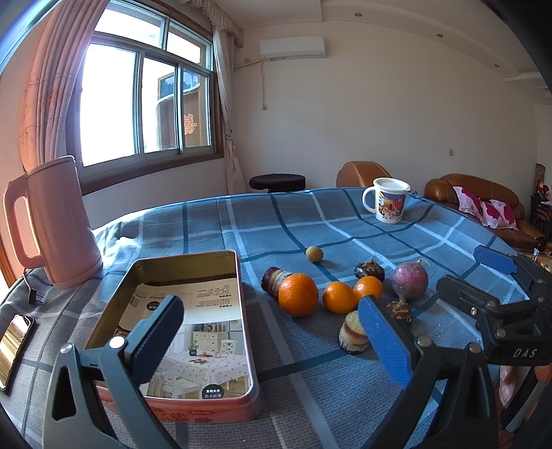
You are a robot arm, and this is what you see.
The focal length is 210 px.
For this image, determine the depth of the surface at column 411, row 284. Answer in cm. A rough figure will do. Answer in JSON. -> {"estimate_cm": 21}
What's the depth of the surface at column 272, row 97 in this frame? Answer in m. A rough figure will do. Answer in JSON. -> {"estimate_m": 2.20}
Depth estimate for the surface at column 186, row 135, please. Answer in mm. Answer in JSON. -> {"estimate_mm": 1805}
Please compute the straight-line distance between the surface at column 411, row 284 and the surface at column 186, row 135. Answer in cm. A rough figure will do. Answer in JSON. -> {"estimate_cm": 216}
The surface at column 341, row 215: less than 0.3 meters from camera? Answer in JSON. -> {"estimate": false}
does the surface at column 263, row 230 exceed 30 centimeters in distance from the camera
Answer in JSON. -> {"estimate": true}
